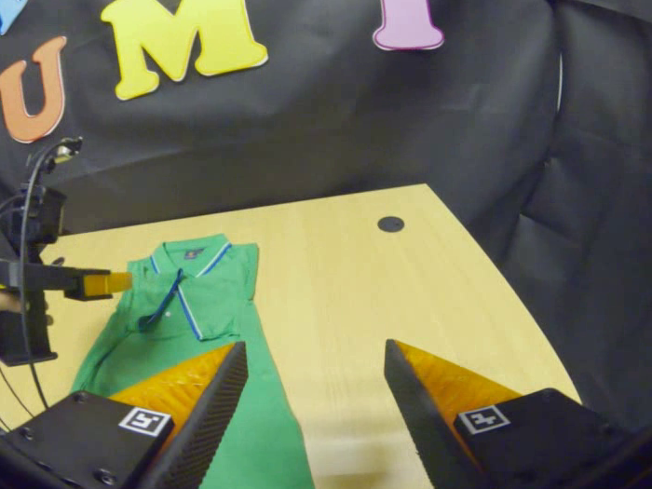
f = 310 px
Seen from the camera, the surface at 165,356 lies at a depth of 366 millimetres.
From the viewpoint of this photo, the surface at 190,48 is 431 millimetres away.
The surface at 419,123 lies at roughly 596 millimetres from the camera.
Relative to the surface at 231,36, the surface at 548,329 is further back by 268 millimetres.
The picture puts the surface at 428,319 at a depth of 391 millimetres.
